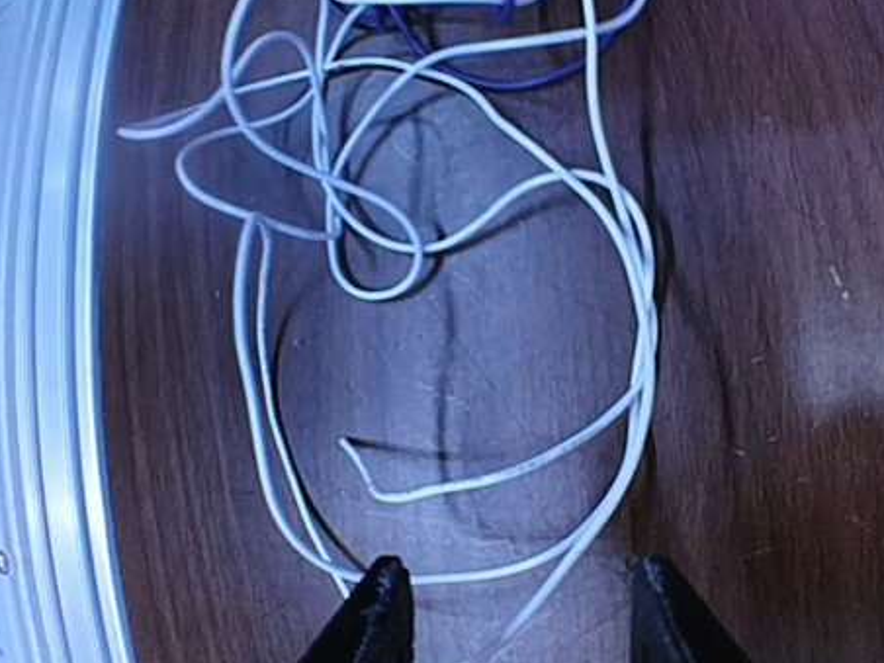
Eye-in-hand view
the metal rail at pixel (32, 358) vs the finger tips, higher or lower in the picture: higher
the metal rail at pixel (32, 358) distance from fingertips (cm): 21.1
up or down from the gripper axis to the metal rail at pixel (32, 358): down
